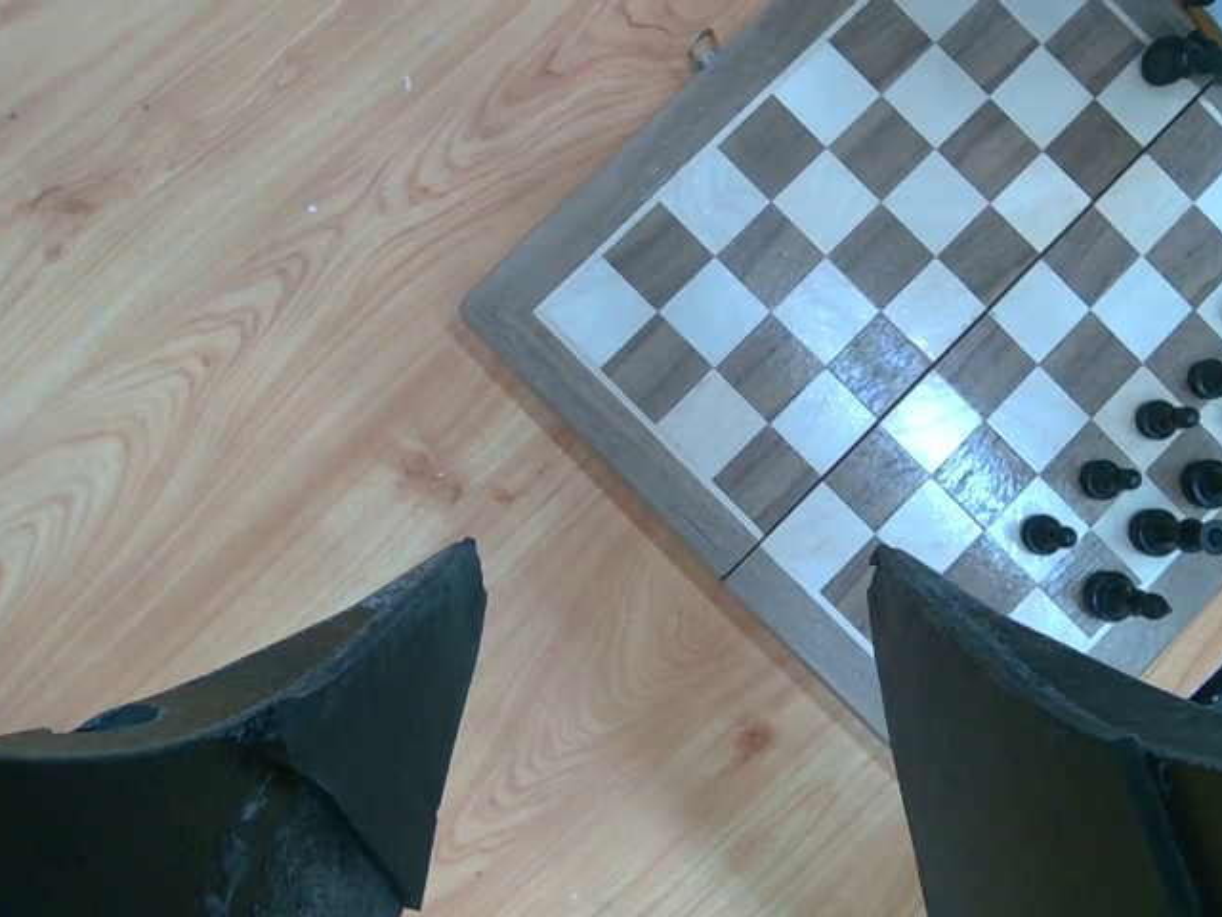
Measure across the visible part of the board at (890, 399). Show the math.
True span ≈ 27.2 cm
Edge pixels: (716, 570), (1205, 92)
Span in pixels = √((1205 - 716)² + (570 - 92)²) = 684 px
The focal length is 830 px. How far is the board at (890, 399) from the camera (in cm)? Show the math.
Depth = focal length × true span / span in pixels = 830 × 27.2 / 684 = 33.0 cm
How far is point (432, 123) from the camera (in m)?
0.336
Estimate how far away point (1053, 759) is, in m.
0.078
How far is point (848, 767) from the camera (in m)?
0.337
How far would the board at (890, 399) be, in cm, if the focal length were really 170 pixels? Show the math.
Depth = focal length × true span / span in pixels = 170 × 27.2 / 684 = 6.8 cm
